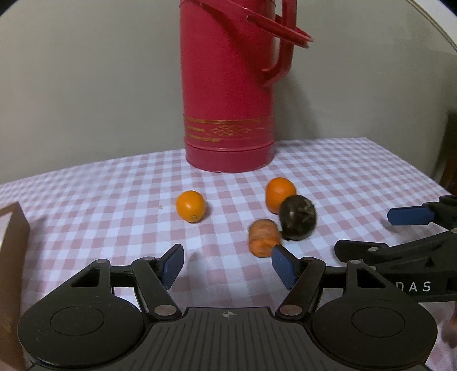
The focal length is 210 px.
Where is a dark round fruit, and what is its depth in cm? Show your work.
Pixel: (298, 217)
Edge pixels: (294, 195), (302, 240)
Span in the image = sqrt((302 - 294)**2 + (240 - 195)**2) = 46 px
Actual span ~ 4.3 cm
Depth = focal length * actual span / span in the image = 210 * 4.3 / 46 = 19.6 cm
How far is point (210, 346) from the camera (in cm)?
4.5
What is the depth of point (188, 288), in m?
0.156
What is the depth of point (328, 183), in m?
0.288
